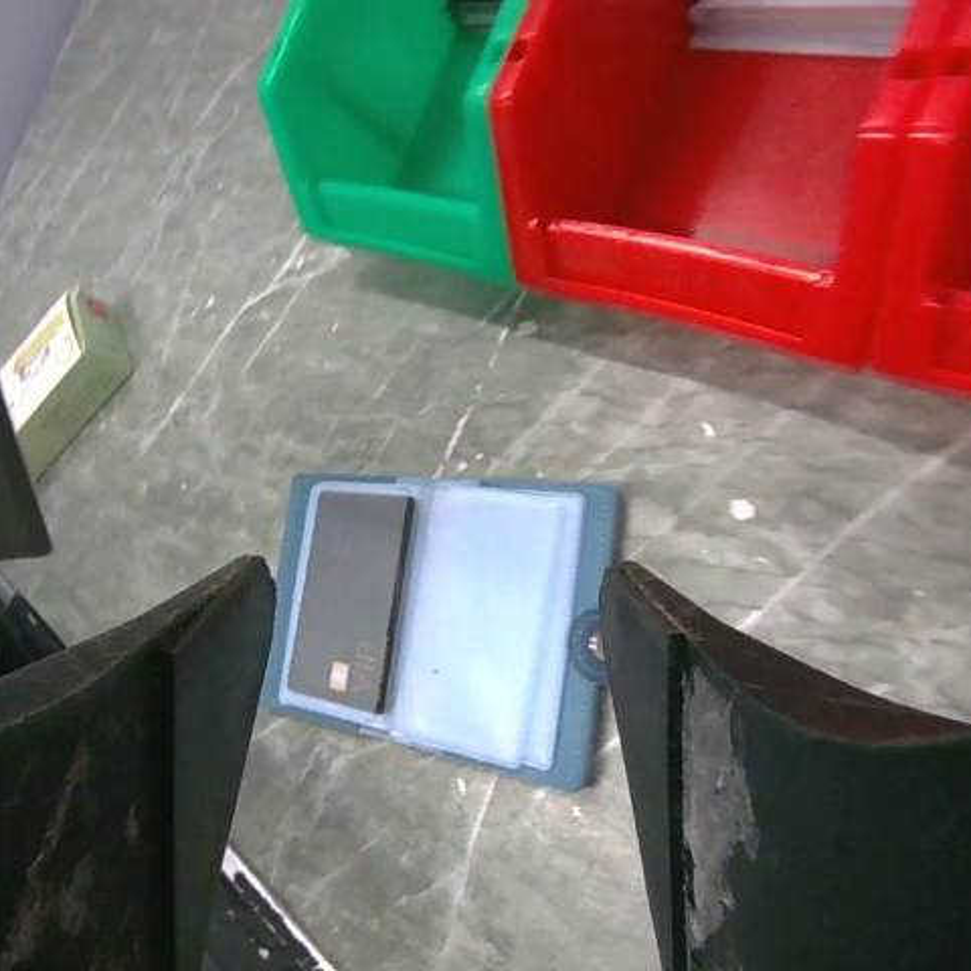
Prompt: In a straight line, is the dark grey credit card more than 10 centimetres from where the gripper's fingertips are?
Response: yep

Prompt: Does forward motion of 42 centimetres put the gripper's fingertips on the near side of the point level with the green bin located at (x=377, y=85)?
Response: nope

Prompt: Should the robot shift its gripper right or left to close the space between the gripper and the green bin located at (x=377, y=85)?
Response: left

